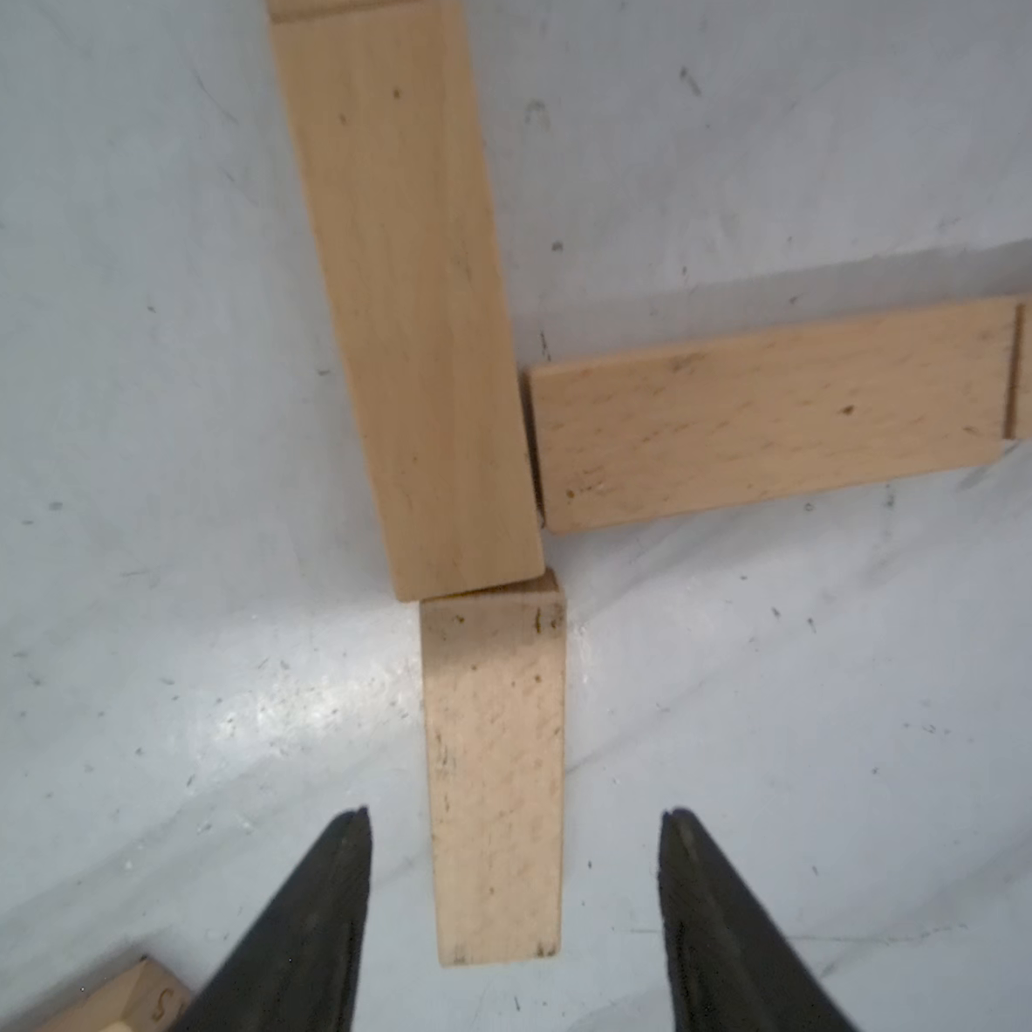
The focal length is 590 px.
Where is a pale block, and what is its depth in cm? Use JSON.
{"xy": [492, 764], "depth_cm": 12.1}
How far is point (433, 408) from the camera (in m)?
0.10
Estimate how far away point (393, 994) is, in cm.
15.3
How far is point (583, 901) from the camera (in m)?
0.15
